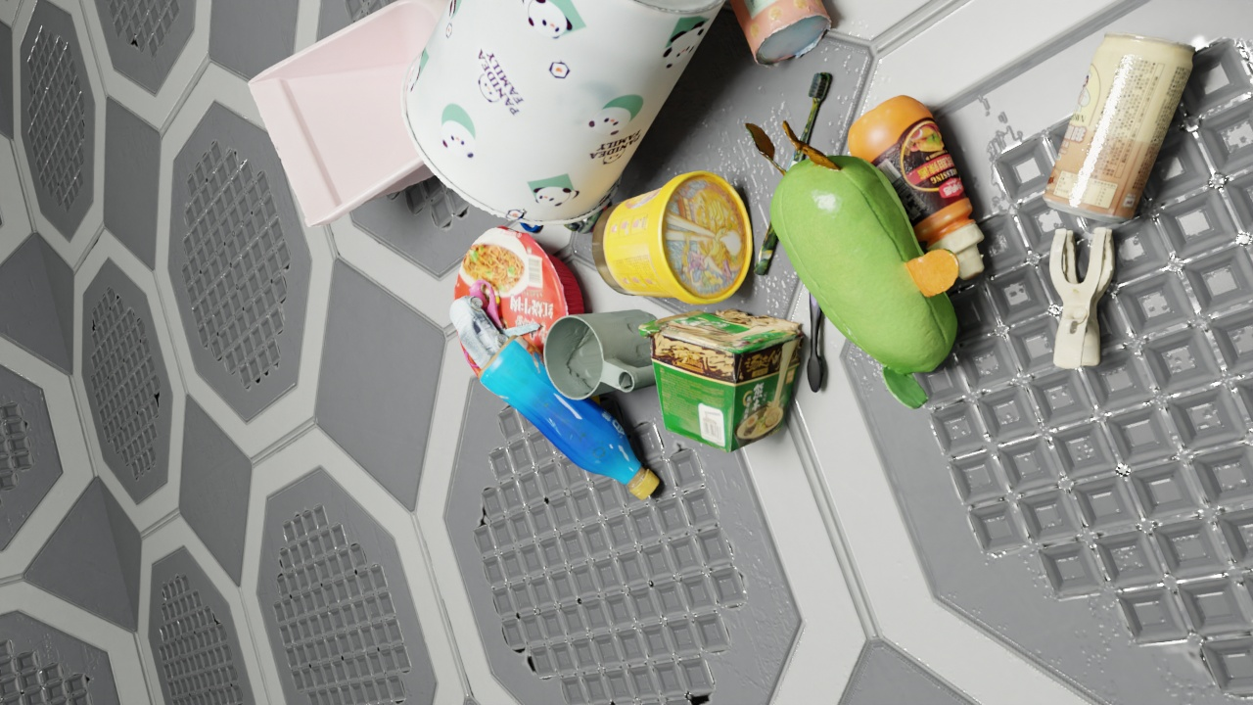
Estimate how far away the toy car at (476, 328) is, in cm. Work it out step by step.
Opposite edges: (454, 301), (495, 357)
True size ≈ 7.6 cm
Apparent size = √((495 − 454)² + (357 − 301)²) = 69 px
Focal length ≈ 900 px
Depth = focal length × true size / apparent size = 900 × 7.6 / 69 = 99.1 cm
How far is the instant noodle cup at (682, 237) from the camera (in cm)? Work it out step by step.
Opposite edges: (593, 237), (752, 237)
True size ≈ 15.0 cm
Apparent size = 752 − 593 = 159 px
Depth = focal length × true size / apparent size = 900 × 15.0 / 159 = 84.9 cm
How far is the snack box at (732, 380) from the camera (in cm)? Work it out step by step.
Opposite edges: (640, 331), (802, 331)
True size ≈ 14.7 cm
Apparent size = 802 − 640 = 162 px
Depth = focal length × true size / apparent size = 900 × 14.7 / 162 = 81.7 cm
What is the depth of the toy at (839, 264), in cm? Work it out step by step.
Opposite edges: (745, 123), (946, 357)
True size ≈ 23.5 cm
Apparent size = √((946 − 745)² + (357 − 123)²) = 308 px
Depth = focal length × true size / apparent size = 900 × 23.5 / 308 = 68.7 cm
